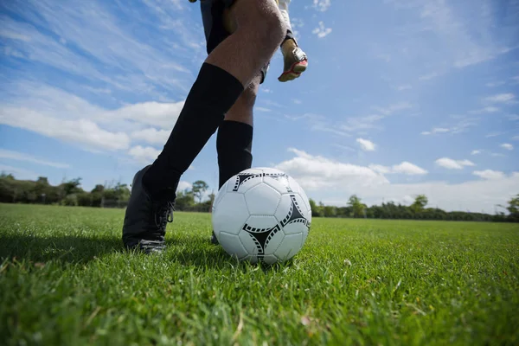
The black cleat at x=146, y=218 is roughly 12 cm across.
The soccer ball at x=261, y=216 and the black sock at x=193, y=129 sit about 25 cm from each other.
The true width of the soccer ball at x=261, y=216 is 22 cm.
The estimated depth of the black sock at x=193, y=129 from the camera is 72 cm.
